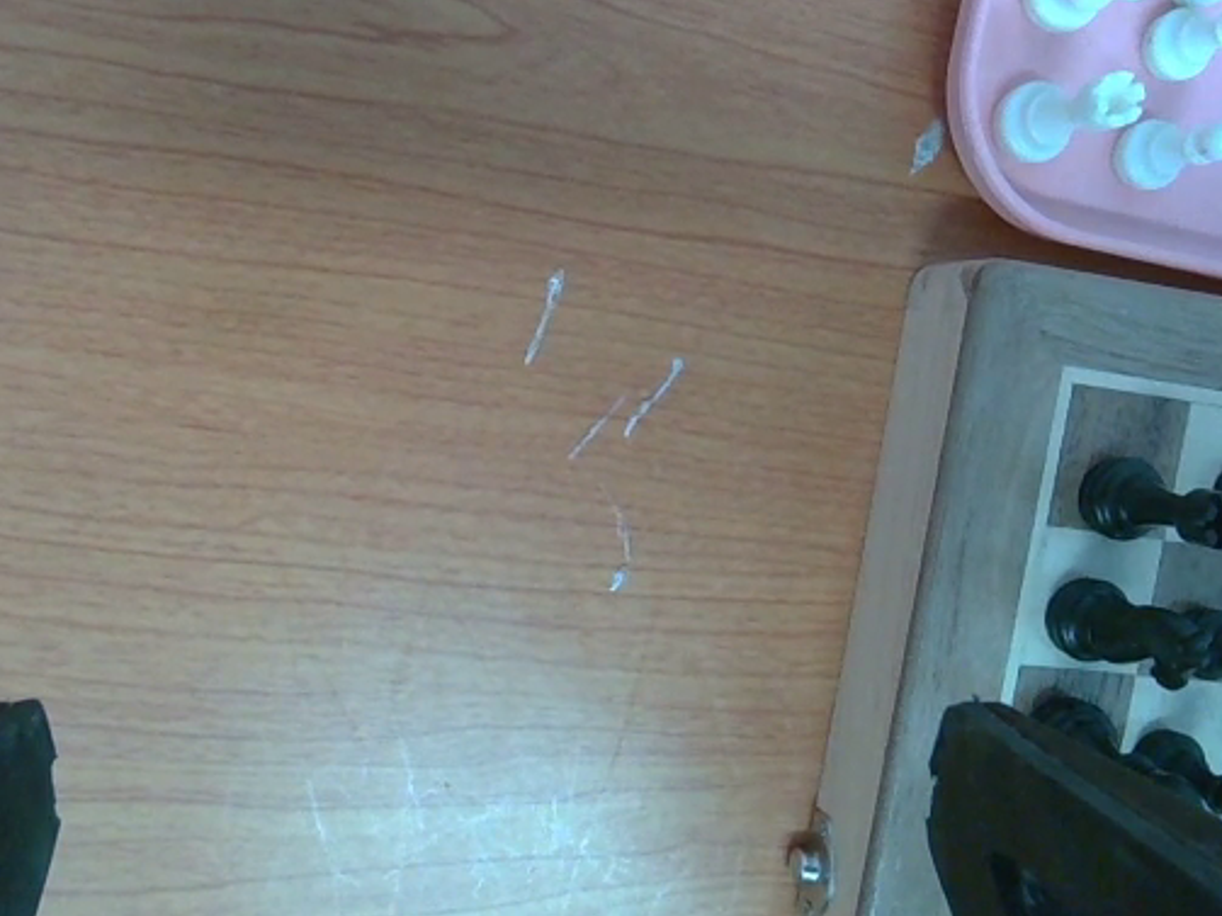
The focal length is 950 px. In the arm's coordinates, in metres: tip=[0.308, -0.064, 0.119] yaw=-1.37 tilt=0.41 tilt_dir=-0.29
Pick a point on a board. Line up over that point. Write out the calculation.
Board: pixel (1038, 372)
Going straight down, the gripper lands at: (391, 545)
Offset right in the picture ≈ 0.132 m
Offset up in the picture ≈ 0.036 m
Picture right, in the arm's axes = (cos(yaw), sin(yaw)) = (cos(-1.37), sin(-1.37)) = (0.199, -0.980)
Picture up, in the arm's axes = (-sin(yaw), cos(yaw)) = (0.980, 0.199)
Move = offset right × picture right + offset up × picture up = 0.132 × (0.199, -0.980) + 0.036 × (0.980, 0.199) = (0.062, -0.122) m
Goal = tip + move = (0.308, -0.064) + (0.062, -0.122) = (0.370, -0.186) m
Length of the move = √(0.062² + (-0.122)²) = 0.137 m
Lined up to begin with (within 0.02 m)? 0.137 ≥ 0.02, so no
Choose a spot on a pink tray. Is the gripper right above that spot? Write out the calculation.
Pink tray: pixel (1206, 222)
Going straight down, the gripper lands at: (391, 545)
Offset right in the picture ≈ 0.193 m
Offset up in the picture ≈ 0.072 m
Picture right, in the arm's axes = (cos(yaw), sin(yaw)) = (cos(-1.37), sin(-1.37)) = (0.199, -0.980)
Picture up, in the arm's axes = (-sin(yaw), cos(yaw)) = (0.980, 0.199)
Move = offset right × picture right + offset up × picture up = 0.193 × (0.199, -0.980) + 0.072 × (0.980, 0.199) = (0.109, -0.175) m
Goal = tip + move = (0.308, -0.064) + (0.109, -0.175) = (0.417, -0.239) m
Length of the move = √(0.109² + (-0.175)²) = 0.206 m
Lined up (within 0.02 m)? 0.206 ≥ 0.02, so no
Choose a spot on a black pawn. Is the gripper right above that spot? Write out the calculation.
Black pawn: pixel (1123, 499)
Going straight down, the gripper lands at: (391, 545)
Offset right in the picture ≈ 0.148 m
Offset up in the picture ≈ 0.011 m
Picture right, in the arm's axes = (cos(yaw), sin(yaw)) = (cos(-1.37), sin(-1.37)) = (0.199, -0.980)
Picture up, in the arm's axes = (-sin(yaw), cos(yaw)) = (0.980, 0.199)
Move = offset right × picture right + offset up × picture up = 0.148 × (0.199, -0.980) + 0.011 × (0.980, 0.199) = (0.040, -0.143) m
Goal = tip + move = (0.308, -0.064) + (0.040, -0.143) = (0.348, -0.207) m
Length of the move = √(0.040² + (-0.143)²) = 0.148 m
Lined up (within 0.02 m)? 0.148 ≥ 0.02, so no
